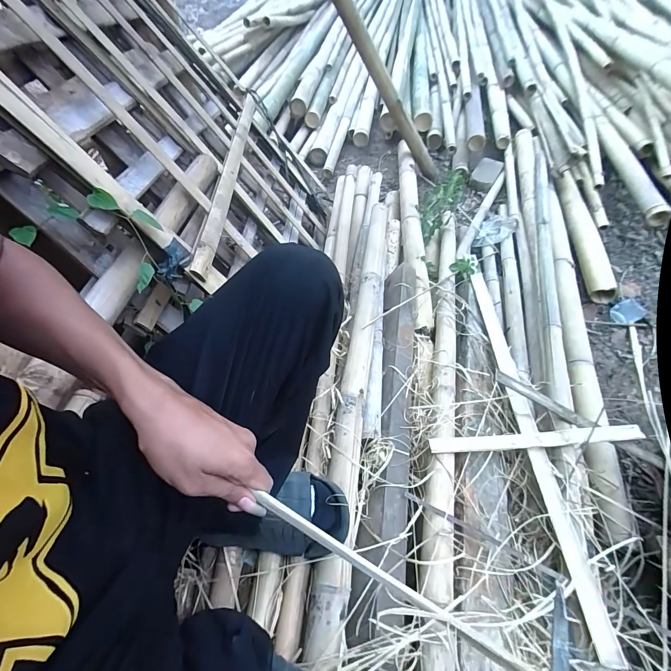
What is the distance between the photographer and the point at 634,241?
128.0 cm

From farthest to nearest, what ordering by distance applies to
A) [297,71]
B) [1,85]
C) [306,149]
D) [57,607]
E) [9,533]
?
1. [297,71]
2. [306,149]
3. [1,85]
4. [57,607]
5. [9,533]

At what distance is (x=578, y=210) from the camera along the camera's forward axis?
4.280 feet

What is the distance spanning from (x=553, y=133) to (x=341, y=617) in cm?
182.6

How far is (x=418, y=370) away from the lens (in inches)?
30.71

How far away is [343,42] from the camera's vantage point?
2.03 m

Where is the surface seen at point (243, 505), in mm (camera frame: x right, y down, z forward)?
(-80, 148, 295)

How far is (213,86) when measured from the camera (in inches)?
39.07

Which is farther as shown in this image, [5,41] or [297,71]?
[297,71]

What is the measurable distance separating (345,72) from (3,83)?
6.014 ft

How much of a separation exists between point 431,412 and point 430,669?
36.8cm

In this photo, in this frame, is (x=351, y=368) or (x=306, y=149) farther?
(x=306, y=149)

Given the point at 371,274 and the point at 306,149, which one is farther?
the point at 306,149

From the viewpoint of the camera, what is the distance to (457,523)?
1.815 feet

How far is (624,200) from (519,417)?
1285mm

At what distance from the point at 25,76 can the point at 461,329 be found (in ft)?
3.32

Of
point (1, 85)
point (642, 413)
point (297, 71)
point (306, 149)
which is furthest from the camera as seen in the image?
point (297, 71)

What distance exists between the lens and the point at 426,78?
1926 millimetres

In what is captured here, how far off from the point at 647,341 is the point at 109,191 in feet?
4.72

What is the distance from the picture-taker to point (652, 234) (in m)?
1.30

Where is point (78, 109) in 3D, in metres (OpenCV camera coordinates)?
(-0.437, -0.384, 0.573)

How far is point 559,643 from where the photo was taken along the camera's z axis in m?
0.29

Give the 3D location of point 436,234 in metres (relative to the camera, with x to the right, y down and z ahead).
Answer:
(0.370, -0.370, 1.238)
